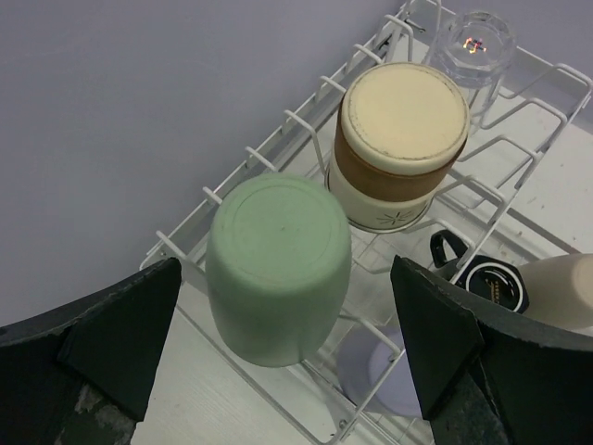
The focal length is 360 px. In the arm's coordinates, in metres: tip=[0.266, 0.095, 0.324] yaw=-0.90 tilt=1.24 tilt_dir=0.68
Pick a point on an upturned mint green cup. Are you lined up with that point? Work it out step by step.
Upturned mint green cup: at (278, 269)
Going straight down, the gripper lands at: (282, 285)
Error right in the picture ≈ 0.000 m
Error up in the picture ≈ 0.003 m
Picture right, in the arm's axes = (cos(yaw), sin(yaw)) = (cos(-0.90), sin(-0.90)) = (0.622, -0.783)
Picture up, in the arm's axes = (-sin(yaw), cos(yaw)) = (0.783, 0.622)
Move = error right × picture right + error up × picture up = 0.000 × (0.622, -0.783) + 0.003 × (0.783, 0.622) = (0.002, 0.002) m
New position = tip + move = (0.266, 0.095) + (0.002, 0.002) = (0.268, 0.097) m
Length of the move = √(0.002² + 0.002²) = 0.003 m
Lined up (within 0.02 m)? 0.003 < 0.02, so yes
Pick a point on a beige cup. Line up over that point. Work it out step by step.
Beige cup: at (565, 292)
Going straight down, the gripper lands at: (282, 285)
Error right in the picture ≈ 0.236 m
Error up in the picture ≈ 0.031 m
Picture right, in the arm's axes = (cos(yaw), sin(yaw)) = (cos(-0.90), sin(-0.90)) = (0.622, -0.783)
Picture up, in the arm's axes = (-sin(yaw), cos(yaw)) = (0.783, 0.622)
Move = error right × picture right + error up × picture up = 0.236 × (0.622, -0.783) + 0.031 × (0.783, 0.622) = (0.171, -0.166) m
New position = tip + move = (0.266, 0.095) + (0.171, -0.166) = (0.437, -0.071) m
Length of the move = √(0.171² + (-0.166)²) = 0.238 m
Lined up already (within 0.02 m)? 0.238 ≥ 0.02, so no
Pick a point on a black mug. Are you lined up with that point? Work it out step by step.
Black mug: at (496, 282)
Going straight down, the gripper lands at: (282, 285)
Error right in the picture ≈ 0.168 m
Error up in the picture ≈ 0.038 m
Picture right, in the arm's axes = (cos(yaw), sin(yaw)) = (cos(-0.90), sin(-0.90)) = (0.622, -0.783)
Picture up, in the arm's axes = (-sin(yaw), cos(yaw)) = (0.783, 0.622)
Move = error right × picture right + error up × picture up = 0.168 × (0.622, -0.783) + 0.038 × (0.783, 0.622) = (0.134, -0.108) m
New position = tip + move = (0.266, 0.095) + (0.134, -0.108) = (0.400, -0.013) m
Length of the move = √(0.134² + (-0.108)²) = 0.172 m
Lined up (within 0.02 m)? 0.172 ≥ 0.02, so no
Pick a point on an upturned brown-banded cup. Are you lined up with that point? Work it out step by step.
Upturned brown-banded cup: at (400, 139)
Going straight down, the gripper lands at: (282, 285)
Error right in the picture ≈ 0.056 m
Error up in the picture ≈ 0.070 m
Picture right, in the arm's axes = (cos(yaw), sin(yaw)) = (cos(-0.90), sin(-0.90)) = (0.622, -0.783)
Picture up, in the arm's axes = (-sin(yaw), cos(yaw)) = (0.783, 0.622)
Move = error right × picture right + error up × picture up = 0.056 × (0.622, -0.783) + 0.070 × (0.783, 0.622) = (0.090, 0.000) m
New position = tip + move = (0.266, 0.095) + (0.090, 0.000) = (0.356, 0.095) m
Length of the move = √(0.090² + 0.000²) = 0.090 m
Lined up (within 0.02 m)? 0.090 ≥ 0.02, so no
